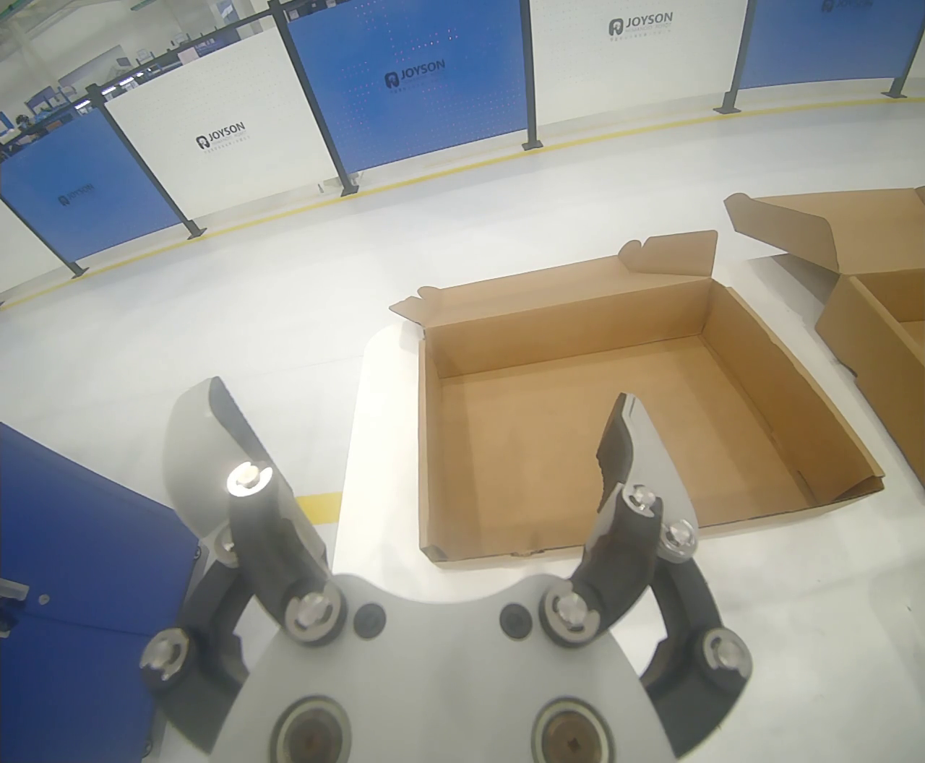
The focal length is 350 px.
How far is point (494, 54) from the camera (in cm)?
218.6
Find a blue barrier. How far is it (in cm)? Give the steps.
Location: (406, 78)
Edges: (315, 95), (521, 44)
Size in the image = √((521 - 315)² + (95 - 44)²) = 212 px
Actual size ≈ 143.9 cm
Distance = focal length · actual size / size in the image = 350 · 143.9 / 212 = 237.6 cm
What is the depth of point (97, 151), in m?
2.378
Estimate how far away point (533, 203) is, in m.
2.107
